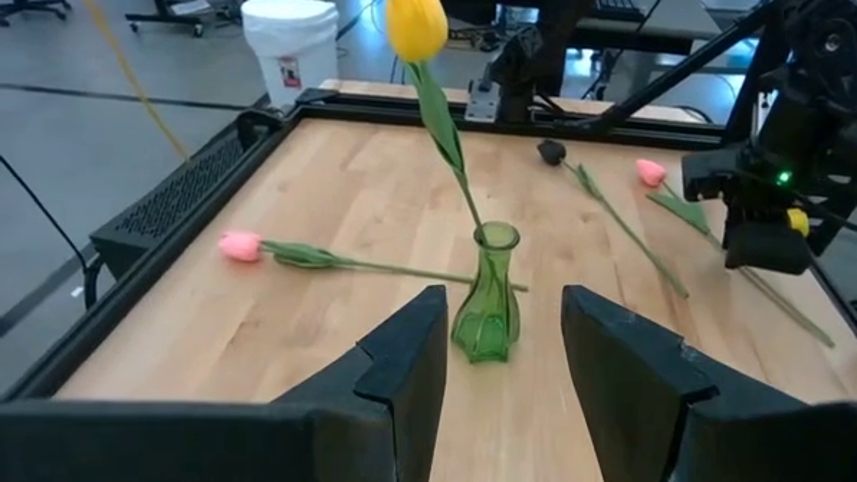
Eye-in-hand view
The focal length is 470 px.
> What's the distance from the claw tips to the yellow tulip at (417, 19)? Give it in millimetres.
Around 182 mm to the yellow tulip at (417, 19).
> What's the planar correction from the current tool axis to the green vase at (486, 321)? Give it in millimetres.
Move 9 mm right and 160 mm down.
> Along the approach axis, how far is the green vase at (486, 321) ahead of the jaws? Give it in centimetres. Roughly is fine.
Still 27 cm.
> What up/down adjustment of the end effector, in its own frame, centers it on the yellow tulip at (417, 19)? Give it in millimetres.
The gripper should go 77 mm up.
